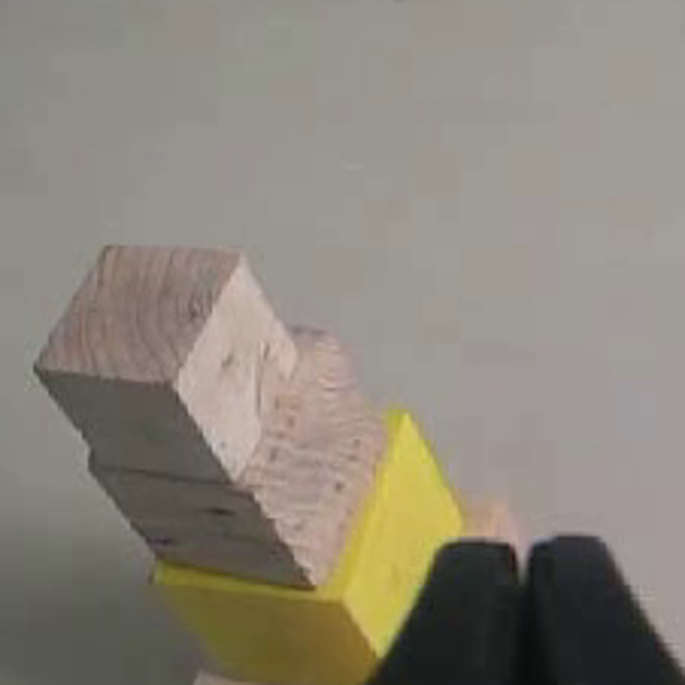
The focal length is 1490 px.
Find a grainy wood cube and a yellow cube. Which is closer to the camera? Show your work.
Grainy wood cube: at (168, 356), depth ≈ 33.0 cm
Yellow cube: at (316, 641), depth ≈ 40.4 cm
Compare the depths: 33.0 < 40.4
Answer: grainy wood cube
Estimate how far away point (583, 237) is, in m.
0.64
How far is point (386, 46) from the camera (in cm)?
75.3
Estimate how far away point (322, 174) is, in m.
0.70
